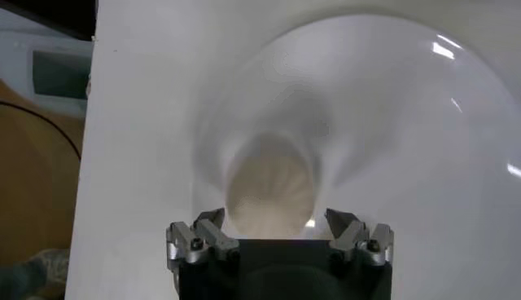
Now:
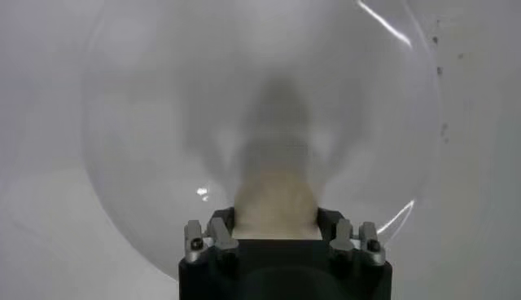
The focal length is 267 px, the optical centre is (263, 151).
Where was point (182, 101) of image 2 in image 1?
[282, 164]
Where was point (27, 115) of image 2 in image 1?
[142, 155]
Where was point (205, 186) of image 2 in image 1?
hidden
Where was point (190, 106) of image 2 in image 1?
[289, 170]
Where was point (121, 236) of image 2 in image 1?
hidden
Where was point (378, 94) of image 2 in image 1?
[471, 186]
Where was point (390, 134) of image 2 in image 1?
[478, 225]
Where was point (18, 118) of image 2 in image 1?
[134, 157]
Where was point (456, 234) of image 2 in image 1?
out of view
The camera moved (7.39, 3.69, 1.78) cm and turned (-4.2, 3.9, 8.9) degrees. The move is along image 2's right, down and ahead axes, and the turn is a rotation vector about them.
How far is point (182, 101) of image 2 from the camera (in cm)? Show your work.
Match in image 1: (282, 164)
Lens distortion: small
Without the rotation = (282, 164) rotated by (4.2, -3.9, -8.9) degrees = (264, 143)
Shift in x = 264 − 182 = 82 px
Pixels from centre = 264 − 263 = 1 px
Depth = (focal length × move right − pixels from centre × move ahead) ÷ shift = (267 × 7.39 − 1 × 1.78) ÷ 82 = (1973.13 − 1.78) ÷ 82 = 1971.35 ÷ 82 = 24.0 cm
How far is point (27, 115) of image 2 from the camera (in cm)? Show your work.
Match in image 1: (142, 155)
Lens distortion: small
Without the rotation = (142, 155) rotated by (4.2, -3.9, -8.9) degrees = (120, 156)
Shift in x = 120 − 27 = 93 px
Pixels from centre = 120 − 263 = -143 px
Depth = (focal length × move right − pixels from centre × move ahead) ÷ shift = (267 × 7.39 − (-143) × 1.78) ÷ 93 = (1973.13 − (-254.54)) ÷ 93 = 2227.67 ÷ 93 = 24.0 cm
